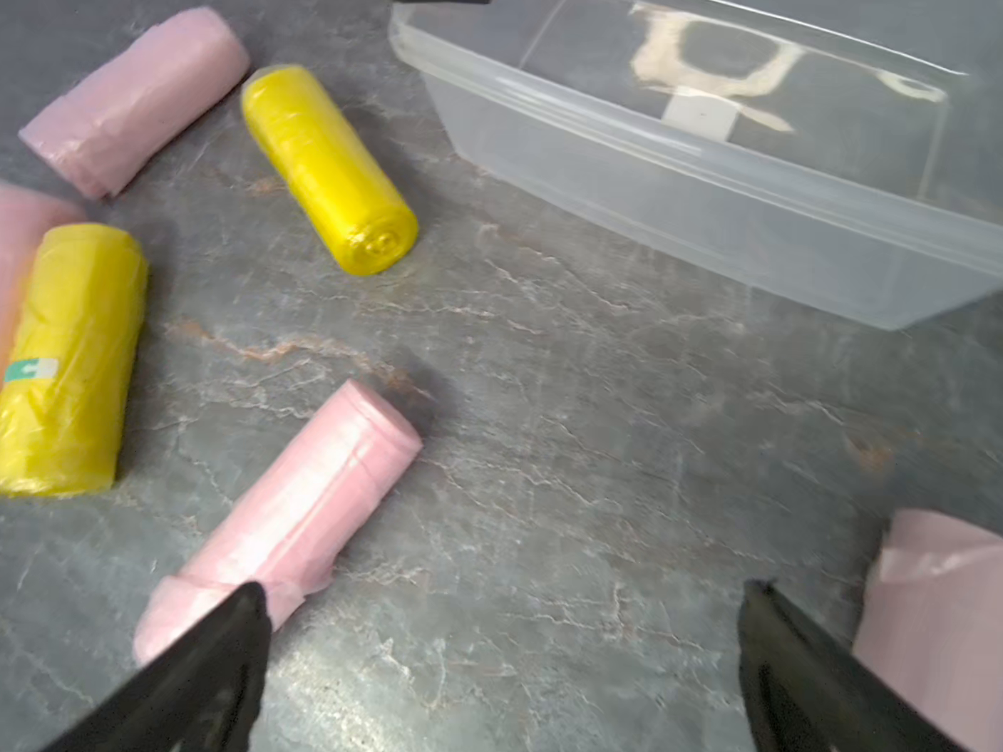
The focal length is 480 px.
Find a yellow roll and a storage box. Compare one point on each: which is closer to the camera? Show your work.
Yellow roll: at (364, 222), depth ≈ 25.4 cm
Storage box: at (854, 112), depth ≈ 28.7 cm
Comparison: 25.4 < 28.7
Closer to the camera: yellow roll
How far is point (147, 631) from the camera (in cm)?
19.9
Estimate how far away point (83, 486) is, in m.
0.250
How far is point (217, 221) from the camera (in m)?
0.320
